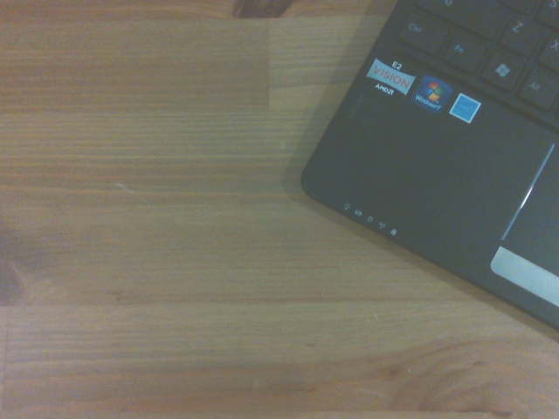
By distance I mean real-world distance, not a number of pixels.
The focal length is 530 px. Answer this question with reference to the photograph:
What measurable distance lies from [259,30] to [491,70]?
0.359ft

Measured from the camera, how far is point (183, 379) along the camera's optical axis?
0.237 m

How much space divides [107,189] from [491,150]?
0.176 metres

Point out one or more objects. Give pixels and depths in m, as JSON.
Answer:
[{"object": "laptop", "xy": [437, 167], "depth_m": 0.236}]

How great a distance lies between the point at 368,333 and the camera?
0.235m

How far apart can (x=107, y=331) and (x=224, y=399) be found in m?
0.061

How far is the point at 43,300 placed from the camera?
0.245 metres

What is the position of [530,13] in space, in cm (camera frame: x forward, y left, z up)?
(23.7, -11.3, 9.0)

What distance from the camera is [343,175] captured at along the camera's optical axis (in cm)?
23.9

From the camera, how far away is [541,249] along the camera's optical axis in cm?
22.9

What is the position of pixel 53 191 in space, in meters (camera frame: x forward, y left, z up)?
(0.253, 0.106, 0.012)

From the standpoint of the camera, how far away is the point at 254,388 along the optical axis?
0.235 metres

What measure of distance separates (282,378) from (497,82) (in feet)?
0.533

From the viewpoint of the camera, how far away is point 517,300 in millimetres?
227

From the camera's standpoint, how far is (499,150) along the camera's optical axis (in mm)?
235
